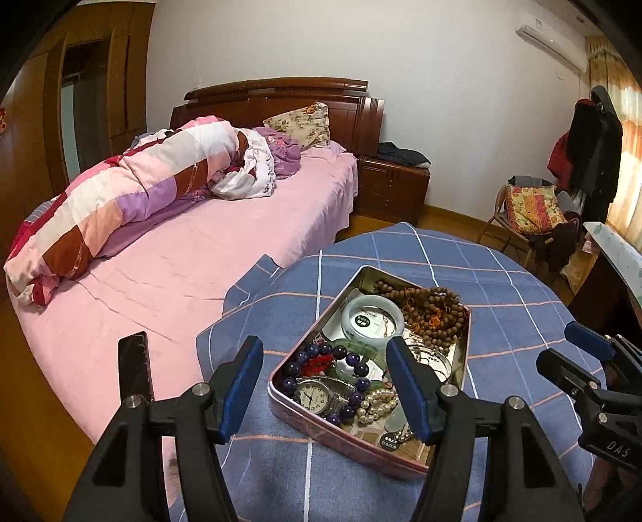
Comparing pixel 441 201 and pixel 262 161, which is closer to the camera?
pixel 262 161

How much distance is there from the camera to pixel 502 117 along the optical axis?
1.319 m

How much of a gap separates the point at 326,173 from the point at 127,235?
3.287 ft

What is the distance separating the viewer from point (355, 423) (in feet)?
0.612

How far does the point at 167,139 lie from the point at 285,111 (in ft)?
4.048

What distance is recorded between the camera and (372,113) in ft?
4.879

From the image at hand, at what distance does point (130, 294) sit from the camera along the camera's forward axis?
460 mm

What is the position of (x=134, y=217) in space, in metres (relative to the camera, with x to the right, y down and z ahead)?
(-0.605, -0.194, 0.602)

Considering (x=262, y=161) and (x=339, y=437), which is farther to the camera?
(x=262, y=161)

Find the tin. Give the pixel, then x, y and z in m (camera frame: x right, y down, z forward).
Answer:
[454,378], at (0.131, 0.101, 0.209)

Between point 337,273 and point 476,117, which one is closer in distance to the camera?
point 337,273

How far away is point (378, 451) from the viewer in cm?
13.2

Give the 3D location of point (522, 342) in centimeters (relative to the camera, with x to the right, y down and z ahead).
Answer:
(29.5, 9.5, 27.0)

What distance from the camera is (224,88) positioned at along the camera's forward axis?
1589 mm

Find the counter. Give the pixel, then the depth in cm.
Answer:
(502, 281), 37.1 cm

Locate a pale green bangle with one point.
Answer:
[373, 317]

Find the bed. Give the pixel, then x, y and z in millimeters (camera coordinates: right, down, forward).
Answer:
(201,249), at (-335, -77, 616)

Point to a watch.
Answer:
[315,396]

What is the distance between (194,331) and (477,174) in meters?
2.283

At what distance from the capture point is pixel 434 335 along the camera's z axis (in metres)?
0.261

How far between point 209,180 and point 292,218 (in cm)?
40.1

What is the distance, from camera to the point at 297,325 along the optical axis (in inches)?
10.62
